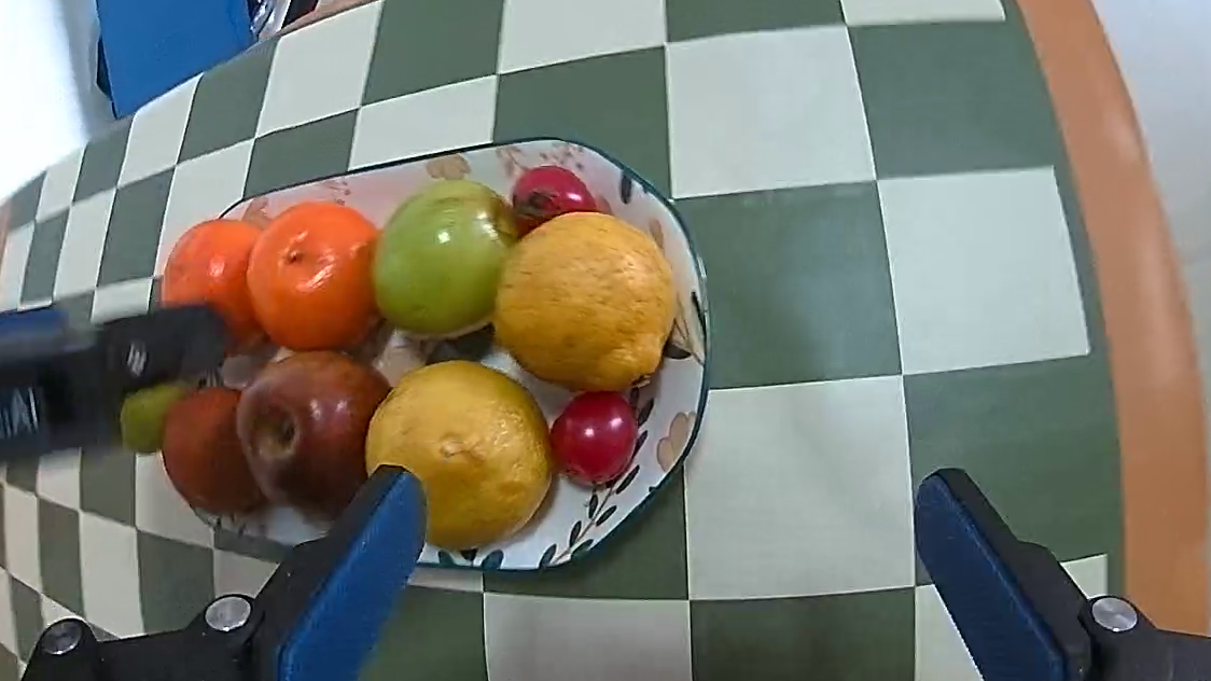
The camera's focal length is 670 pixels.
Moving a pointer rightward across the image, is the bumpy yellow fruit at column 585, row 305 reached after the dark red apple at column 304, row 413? yes
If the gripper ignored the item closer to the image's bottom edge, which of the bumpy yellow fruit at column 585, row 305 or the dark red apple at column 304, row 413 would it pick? the bumpy yellow fruit
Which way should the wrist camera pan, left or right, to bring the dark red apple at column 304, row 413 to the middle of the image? left
